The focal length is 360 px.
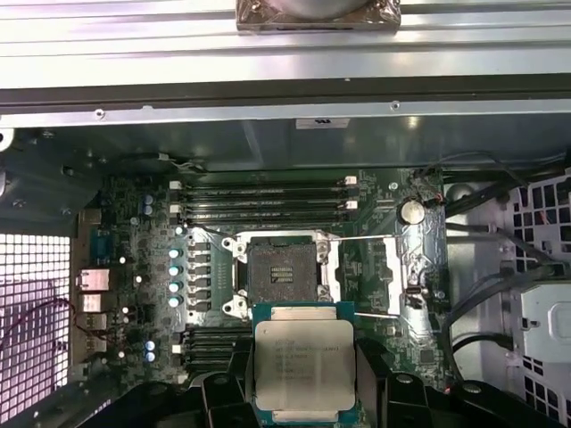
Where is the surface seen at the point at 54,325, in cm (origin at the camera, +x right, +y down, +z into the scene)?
(-16.5, 7.8, 25.3)

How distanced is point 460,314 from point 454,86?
17.9cm

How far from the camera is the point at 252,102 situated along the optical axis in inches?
6.47

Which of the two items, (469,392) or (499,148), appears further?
(499,148)

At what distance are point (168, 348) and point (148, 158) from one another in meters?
0.161

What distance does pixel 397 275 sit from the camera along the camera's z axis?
0.304 meters

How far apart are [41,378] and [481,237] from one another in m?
0.366

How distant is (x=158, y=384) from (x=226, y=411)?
0.028 metres

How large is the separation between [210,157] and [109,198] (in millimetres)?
108

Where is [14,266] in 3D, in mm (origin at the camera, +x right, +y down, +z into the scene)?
(-167, 30, 218)

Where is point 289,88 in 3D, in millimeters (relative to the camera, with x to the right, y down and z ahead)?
(3, -60, 164)

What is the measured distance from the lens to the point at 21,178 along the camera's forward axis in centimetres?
19.3

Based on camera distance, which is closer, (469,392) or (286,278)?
(469,392)

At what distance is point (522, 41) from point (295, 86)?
283 mm

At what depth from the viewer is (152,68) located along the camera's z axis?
336mm

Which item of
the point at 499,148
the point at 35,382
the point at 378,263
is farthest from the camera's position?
the point at 378,263

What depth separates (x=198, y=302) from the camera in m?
0.299

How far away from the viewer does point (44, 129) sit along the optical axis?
0.563 ft

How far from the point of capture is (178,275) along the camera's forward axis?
0.307 m

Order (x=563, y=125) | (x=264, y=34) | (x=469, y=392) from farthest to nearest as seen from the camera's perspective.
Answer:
1. (x=264, y=34)
2. (x=563, y=125)
3. (x=469, y=392)

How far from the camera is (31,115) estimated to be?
0.546ft

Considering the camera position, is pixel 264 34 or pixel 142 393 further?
pixel 264 34

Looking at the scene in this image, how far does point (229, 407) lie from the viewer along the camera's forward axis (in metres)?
0.095
